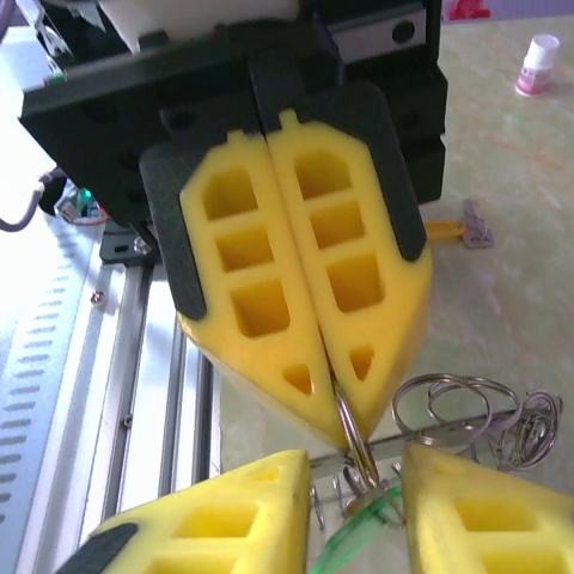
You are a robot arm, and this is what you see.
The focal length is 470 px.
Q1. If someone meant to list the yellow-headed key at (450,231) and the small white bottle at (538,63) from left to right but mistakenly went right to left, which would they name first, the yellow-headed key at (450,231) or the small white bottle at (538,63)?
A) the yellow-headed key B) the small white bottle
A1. B

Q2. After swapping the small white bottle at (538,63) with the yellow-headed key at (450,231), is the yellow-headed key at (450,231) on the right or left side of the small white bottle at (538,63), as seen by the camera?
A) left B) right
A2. B

